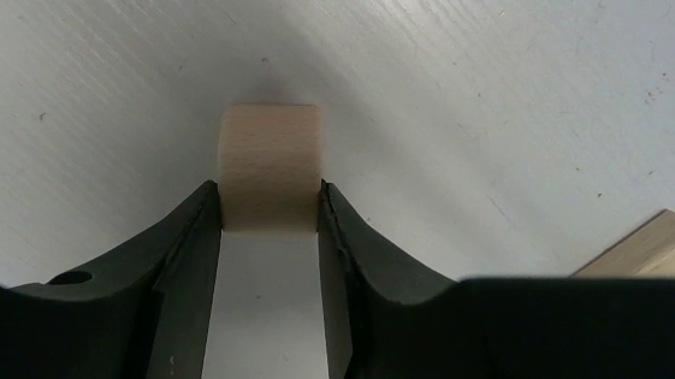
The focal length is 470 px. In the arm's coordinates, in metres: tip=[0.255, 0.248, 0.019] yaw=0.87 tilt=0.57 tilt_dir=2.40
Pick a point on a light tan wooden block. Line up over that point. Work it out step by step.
Light tan wooden block: at (268, 161)
Going straight down, the gripper lands at: (270, 194)
Gap right in the image ~ 0.000 m
Gap up in the image ~ 0.017 m
Image right, in the arm's axes = (cos(yaw), sin(yaw)) = (cos(0.87), sin(0.87)) = (0.645, 0.764)
Image up, in the arm's axes = (-sin(yaw), cos(yaw)) = (-0.764, 0.645)
Move = gap right * image right + gap up * image up = 0.000 * (0.645, 0.764) + 0.017 * (-0.764, 0.645) = (-0.013, 0.011) m
New position = tip + move = (0.255, 0.248) + (-0.013, 0.011) = (0.242, 0.259) m
Distance to move = sqrt((-0.013)**2 + 0.011**2) = 0.017 m
Lined up already (within 0.02 m)? 0.017 < 0.02, so yes
